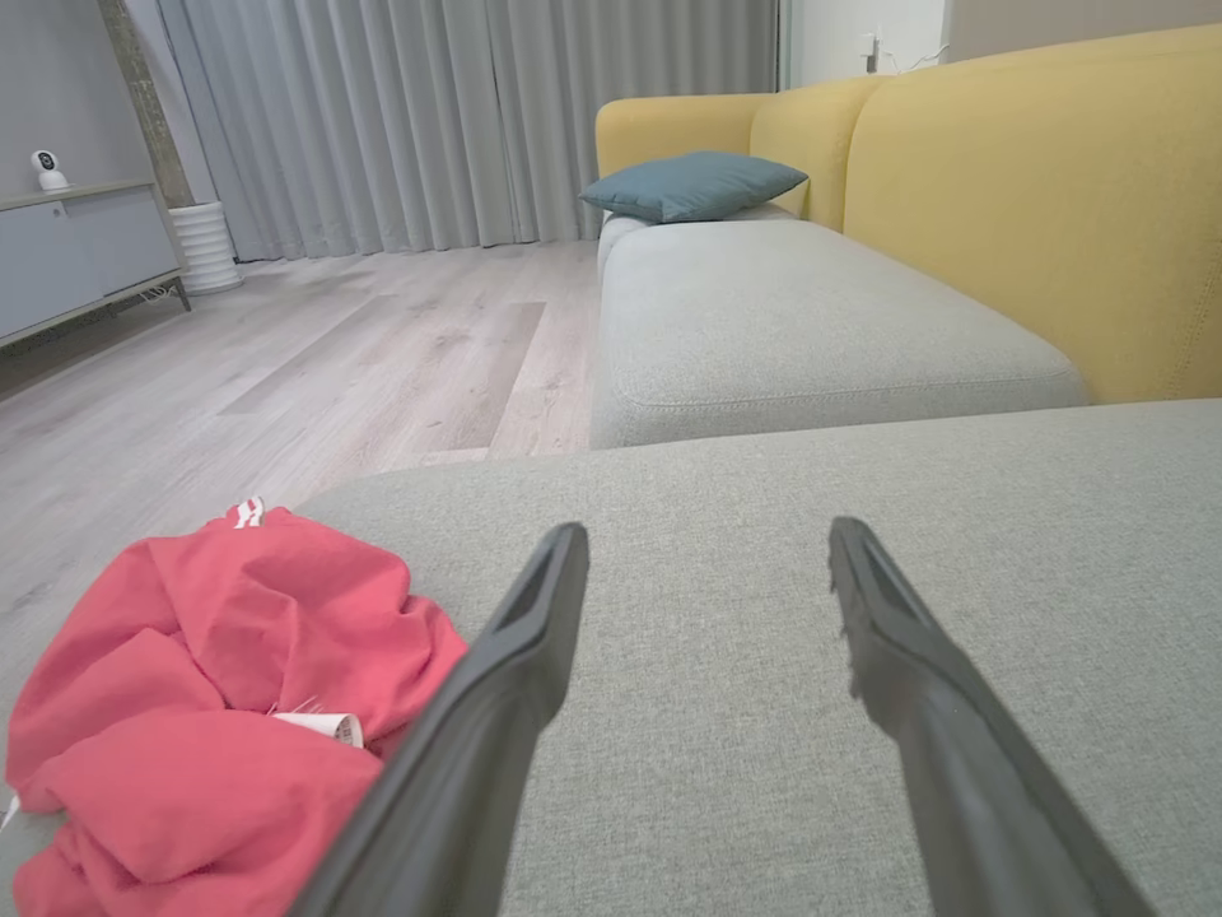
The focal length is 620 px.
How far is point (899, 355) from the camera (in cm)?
68.9
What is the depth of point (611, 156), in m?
2.62
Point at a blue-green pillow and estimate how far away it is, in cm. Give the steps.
Position in the image: (702, 186)
Edges: (582, 199), (805, 174)
Size in pixels = √((805 − 582)² + (199 − 174)²) = 224 px
Real size ≈ 63.9 cm
Distance from the camera = focal length × real size / size in pixels = 620 × 63.9 / 224 = 176.9 cm
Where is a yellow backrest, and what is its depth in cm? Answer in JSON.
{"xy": [1183, 189], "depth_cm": 60.0}
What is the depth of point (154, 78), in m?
2.68
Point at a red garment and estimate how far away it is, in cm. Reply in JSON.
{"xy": [238, 622], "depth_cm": 24.7}
